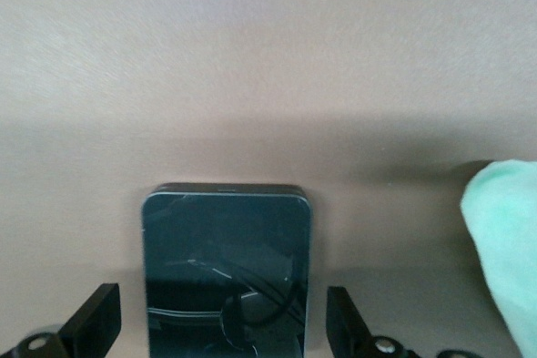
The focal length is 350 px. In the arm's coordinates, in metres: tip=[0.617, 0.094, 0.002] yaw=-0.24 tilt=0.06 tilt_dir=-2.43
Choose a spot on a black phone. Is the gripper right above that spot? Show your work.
Black phone: at (226, 275)
Going straight down, the gripper lands at: (226, 294)
Offset right in the image ≈ 0.002 m
Offset up in the image ≈ 0.015 m
Image right, in the arm's axes = (cos(yaw), sin(yaw)) = (cos(-0.24), sin(-0.24)) = (0.971, -0.238)
Image up, in the arm's axes = (-sin(yaw), cos(yaw)) = (0.238, 0.971)
Move = offset right × image right + offset up × image up = 0.002 × (0.971, -0.238) + 0.015 × (0.238, 0.971) = (0.006, 0.014) m
New position = tip + move = (0.617, 0.094) + (0.006, 0.014) = (0.623, 0.108) m
Distance to move = √(0.006² + 0.014²) = 0.015 m
Lined up (within 0.02 m)? 0.015 < 0.02, so yes
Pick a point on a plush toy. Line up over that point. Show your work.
Plush toy: at (506, 238)
Going straight down, the gripper lands at: (226, 294)
Offset right in the image ≈ 0.106 m
Offset up in the image ≈ 0.038 m
Image right, in the arm's axes = (cos(yaw), sin(yaw)) = (cos(-0.24), sin(-0.24)) = (0.971, -0.238)
Image up, in the arm's axes = (-sin(yaw), cos(yaw)) = (0.238, 0.971)
Move = offset right × image right + offset up × image up = 0.106 × (0.971, -0.238) + 0.038 × (0.238, 0.971) = (0.112, 0.012) m
New position = tip + move = (0.617, 0.094) + (0.112, 0.012) = (0.729, 0.106) m
Distance to move = √(0.112² + 0.012²) = 0.113 m
Already lined up (within 0.02 m)? 0.113 ≥ 0.02, so no
